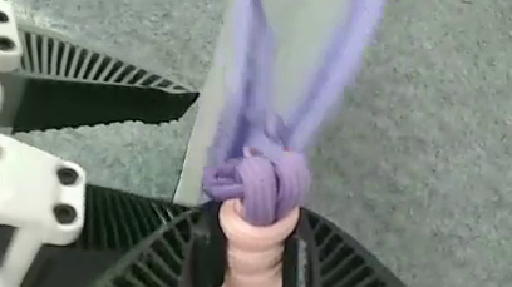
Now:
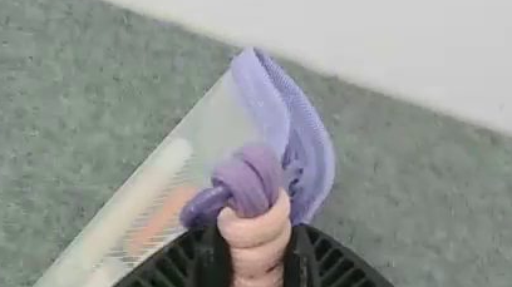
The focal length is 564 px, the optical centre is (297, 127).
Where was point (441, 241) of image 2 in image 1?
out of view
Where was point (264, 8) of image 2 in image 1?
out of view
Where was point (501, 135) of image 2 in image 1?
out of view
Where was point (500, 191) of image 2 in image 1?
out of view
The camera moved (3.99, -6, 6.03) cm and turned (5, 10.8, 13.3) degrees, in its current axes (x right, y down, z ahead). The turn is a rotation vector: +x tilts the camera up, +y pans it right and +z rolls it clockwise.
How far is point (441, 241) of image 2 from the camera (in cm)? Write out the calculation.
In image 1: out of view, so can't triangulate
Depth by eye ≈ 43.7 cm
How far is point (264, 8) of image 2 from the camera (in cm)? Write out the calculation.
In image 1: out of view, so can't triangulate
Depth by eye ≈ 45.3 cm
